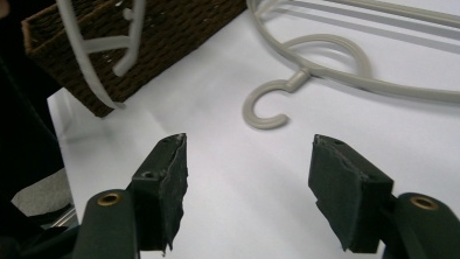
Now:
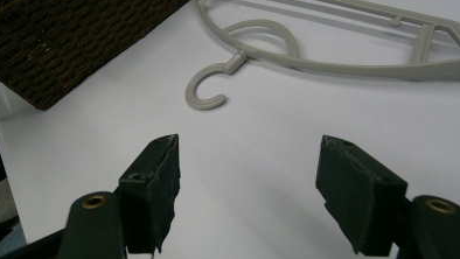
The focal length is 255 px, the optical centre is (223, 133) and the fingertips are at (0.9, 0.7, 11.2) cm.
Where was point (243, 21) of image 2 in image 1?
[305, 36]
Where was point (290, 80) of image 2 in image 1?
[359, 101]
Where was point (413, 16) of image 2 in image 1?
out of view
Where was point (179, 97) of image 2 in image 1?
[236, 114]
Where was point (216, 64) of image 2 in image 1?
[276, 81]
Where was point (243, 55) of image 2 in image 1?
[306, 72]
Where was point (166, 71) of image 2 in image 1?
[221, 85]
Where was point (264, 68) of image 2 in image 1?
[329, 87]
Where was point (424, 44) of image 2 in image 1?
out of view
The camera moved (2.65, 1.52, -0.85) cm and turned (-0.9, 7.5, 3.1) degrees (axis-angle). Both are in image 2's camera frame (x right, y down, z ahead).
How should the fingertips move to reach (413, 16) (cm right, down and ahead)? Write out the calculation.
In image 1: out of view, so can't triangulate
Depth ≈ 22.2 cm
Right of the camera ≈ 16.7 cm
Down from the camera ≈ -10.3 cm
Offset = (right, down, depth) - fingertips = (16.7, -10.3, 22.2) - (0.9, 0.7, 11.2) = (15.8, -11.0, 11.0) cm
Would the fingertips close on that exact spot? no
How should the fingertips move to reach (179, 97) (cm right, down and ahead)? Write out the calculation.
In image 1: (236, 114)
Lens distortion: small
Corrected for the turn = (236, 114) rotated by (0.9, -7.5, -3.1) degrees = (201, 110)
Shift in x = 201 - 179 = 22 px
Pixels from centre = 201 - 223 = -22 px
Depth = (focal length · move right - pixels from centre · move ahead) / shift = (255 · 2.65 - (-22) · (-0.85)) / 22 = (675.75 - 18.7) / 22 = 657.05 / 22 = 29.9 cm
Right of the camera = (x - centre x) · depth / focal length = (179 - 223) · 29.9 / 255 = -5.2 cm
Down from the camera = (y - centre y) · depth / focal length = (97 - 133) · 29.9 / 255 = -4.2 cm
Offset = (right, down, depth) - fingertips = (-5.2, -4.2, 29.9) - (0.9, 0.7, 11.2) = (-6.1, -4.9, 18.7) cm
Would the fingertips close on that exact spot? no
